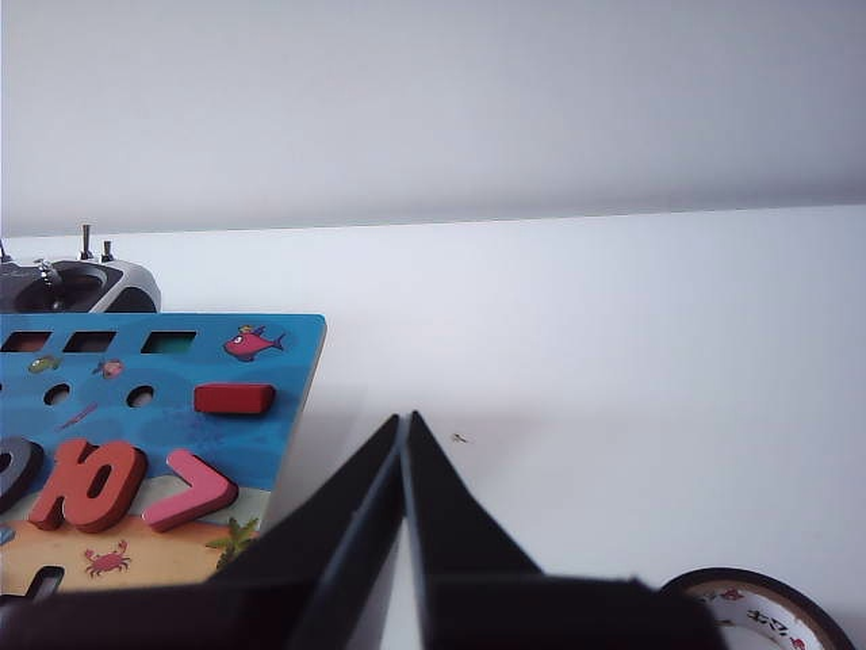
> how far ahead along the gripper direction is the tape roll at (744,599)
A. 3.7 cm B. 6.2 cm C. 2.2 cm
A.
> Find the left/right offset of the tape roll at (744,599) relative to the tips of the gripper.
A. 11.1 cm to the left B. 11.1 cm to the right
B.
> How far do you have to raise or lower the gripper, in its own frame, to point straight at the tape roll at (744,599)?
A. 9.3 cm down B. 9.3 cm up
A.
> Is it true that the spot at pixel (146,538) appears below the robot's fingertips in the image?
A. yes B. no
A.
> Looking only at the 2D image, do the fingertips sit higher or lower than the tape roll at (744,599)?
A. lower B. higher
B.
